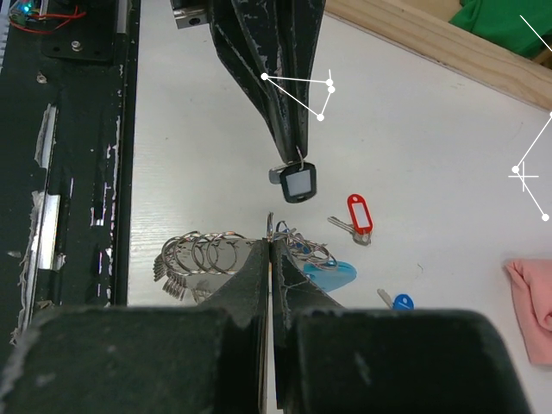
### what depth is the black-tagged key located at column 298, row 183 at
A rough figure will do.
7 in

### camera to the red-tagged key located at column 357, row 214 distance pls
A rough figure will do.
15 in

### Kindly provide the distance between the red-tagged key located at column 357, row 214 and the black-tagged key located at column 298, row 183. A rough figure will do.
8 in

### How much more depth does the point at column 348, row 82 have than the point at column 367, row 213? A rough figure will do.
3 in

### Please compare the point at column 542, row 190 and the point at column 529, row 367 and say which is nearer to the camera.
The point at column 529, row 367

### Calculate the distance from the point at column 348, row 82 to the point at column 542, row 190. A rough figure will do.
12 in

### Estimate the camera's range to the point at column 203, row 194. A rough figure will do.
14 in

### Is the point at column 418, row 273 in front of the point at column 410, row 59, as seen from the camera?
Yes

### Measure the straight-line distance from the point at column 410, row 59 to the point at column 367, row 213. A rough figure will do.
11 in

